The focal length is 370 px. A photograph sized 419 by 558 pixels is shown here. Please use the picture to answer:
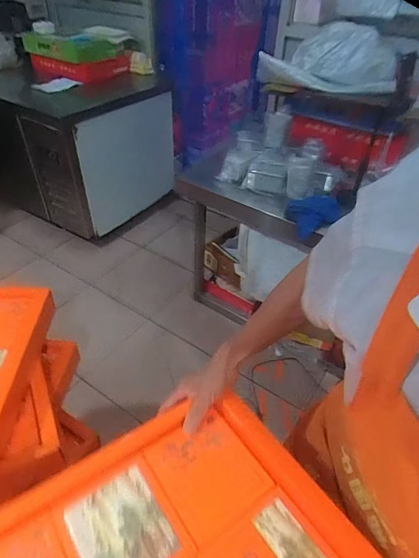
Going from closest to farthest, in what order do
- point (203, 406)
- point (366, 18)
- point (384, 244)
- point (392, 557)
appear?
point (384, 244)
point (392, 557)
point (203, 406)
point (366, 18)

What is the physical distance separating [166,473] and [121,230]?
6.989ft

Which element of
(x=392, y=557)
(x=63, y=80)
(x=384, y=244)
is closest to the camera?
(x=384, y=244)

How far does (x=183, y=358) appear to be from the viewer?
1.695m

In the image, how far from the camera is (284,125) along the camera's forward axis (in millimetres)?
1471

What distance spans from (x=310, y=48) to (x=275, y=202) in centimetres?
61.3

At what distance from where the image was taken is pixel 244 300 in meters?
1.801

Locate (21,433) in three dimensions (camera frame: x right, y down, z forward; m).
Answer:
(-0.334, 0.275, 0.654)

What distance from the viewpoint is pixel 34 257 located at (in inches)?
85.21

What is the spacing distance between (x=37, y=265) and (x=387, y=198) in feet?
7.167

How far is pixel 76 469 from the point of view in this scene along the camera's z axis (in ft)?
1.418

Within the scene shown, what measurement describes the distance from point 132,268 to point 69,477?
1.772 metres

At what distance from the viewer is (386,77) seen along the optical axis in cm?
136.7

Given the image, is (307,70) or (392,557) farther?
(307,70)

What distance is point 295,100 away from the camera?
144.6 cm

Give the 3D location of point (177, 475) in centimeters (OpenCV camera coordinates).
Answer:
(-3.8, 23.5, 44.1)

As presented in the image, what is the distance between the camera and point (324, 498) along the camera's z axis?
0.428 m

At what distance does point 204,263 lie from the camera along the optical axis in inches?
76.80

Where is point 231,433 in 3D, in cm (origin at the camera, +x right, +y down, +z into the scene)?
(3.0, 20.3, 48.5)

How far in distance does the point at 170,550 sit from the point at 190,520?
0.111 feet

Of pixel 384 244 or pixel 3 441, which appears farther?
pixel 3 441

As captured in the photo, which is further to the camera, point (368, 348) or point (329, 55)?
point (329, 55)

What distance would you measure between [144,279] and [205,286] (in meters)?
0.462
